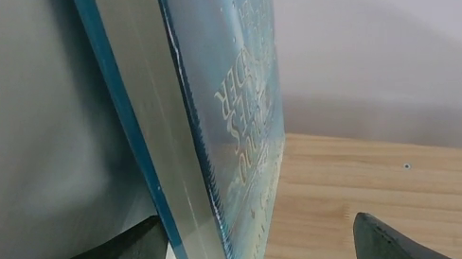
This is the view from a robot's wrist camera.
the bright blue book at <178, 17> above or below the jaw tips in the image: above
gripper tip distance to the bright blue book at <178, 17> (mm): 84
